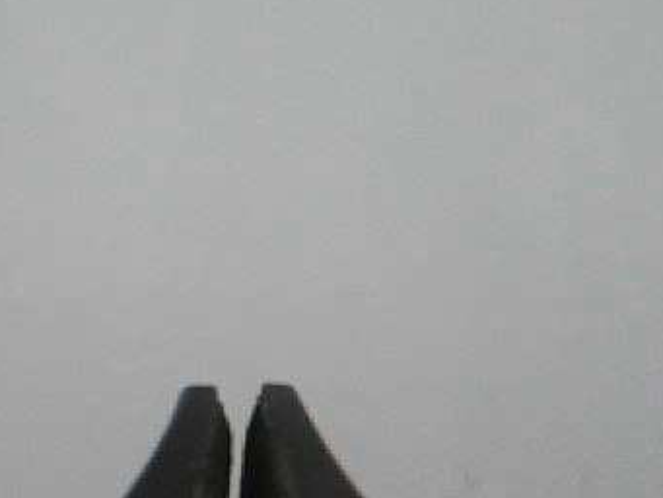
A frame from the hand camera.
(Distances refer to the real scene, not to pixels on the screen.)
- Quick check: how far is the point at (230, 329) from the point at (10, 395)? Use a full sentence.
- The point at (230, 329) and the point at (10, 395) sit about 63 millimetres from each other.
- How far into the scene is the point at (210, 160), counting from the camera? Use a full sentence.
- The camera is separated from the point at (210, 160) by 277 millimetres.
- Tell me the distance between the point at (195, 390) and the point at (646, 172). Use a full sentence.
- Measured in 3D, the distance from the point at (195, 390) to the point at (646, 172) is 215 millimetres.
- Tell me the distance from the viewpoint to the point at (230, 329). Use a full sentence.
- Along the camera's viewing axis, the point at (230, 329) is 272 millimetres out.
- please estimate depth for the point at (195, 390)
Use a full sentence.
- The point at (195, 390) appears at a camera distance of 107 millimetres.
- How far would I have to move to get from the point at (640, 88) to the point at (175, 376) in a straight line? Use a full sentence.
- Measured in 3D, the distance from the point at (640, 88) to the point at (175, 376) is 161 millimetres.
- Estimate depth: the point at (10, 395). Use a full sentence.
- From the lens, the point at (10, 395) is about 260 millimetres away.
